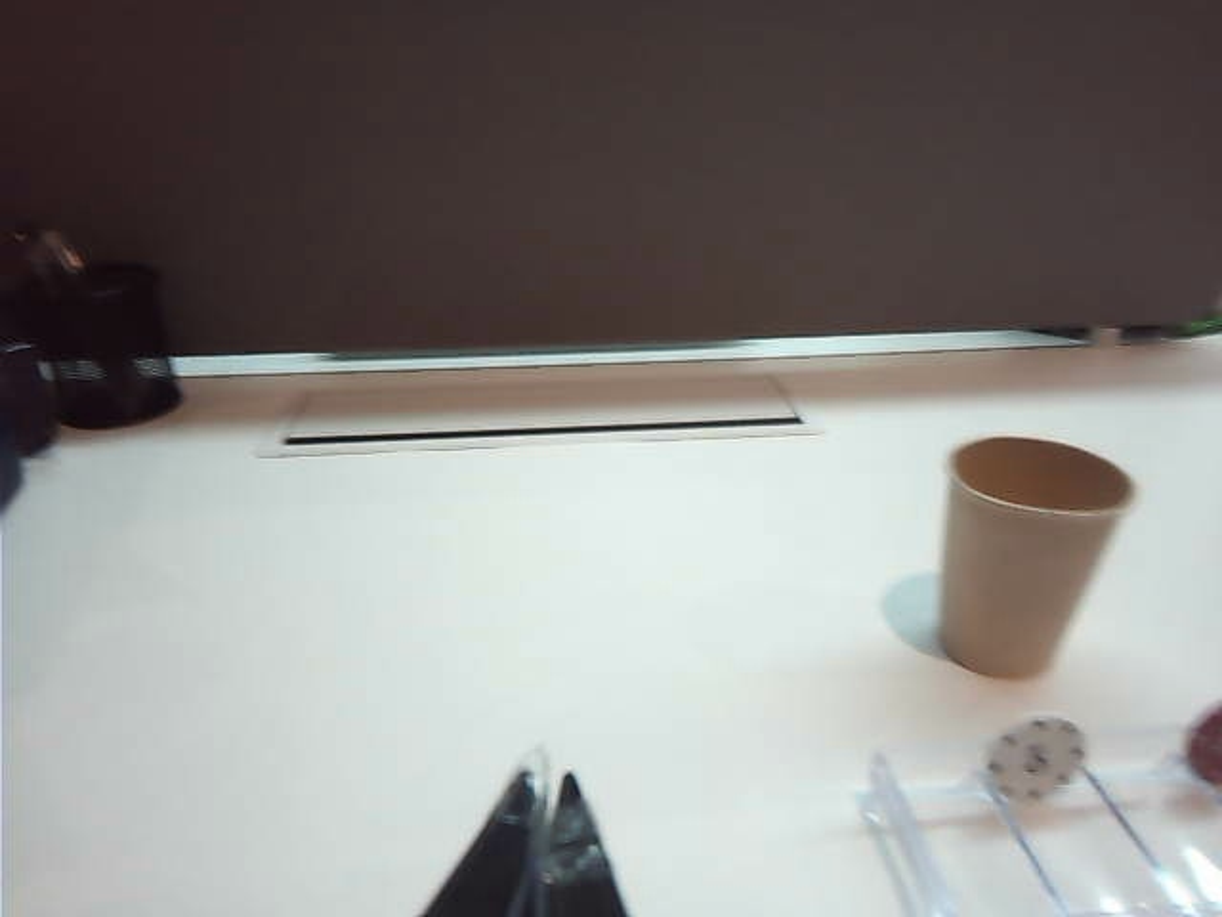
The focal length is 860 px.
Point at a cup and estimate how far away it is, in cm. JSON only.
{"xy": [1024, 533], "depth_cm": 35.0}
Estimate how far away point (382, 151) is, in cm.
62.0
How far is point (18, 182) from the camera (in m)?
0.603
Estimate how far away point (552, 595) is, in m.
0.438
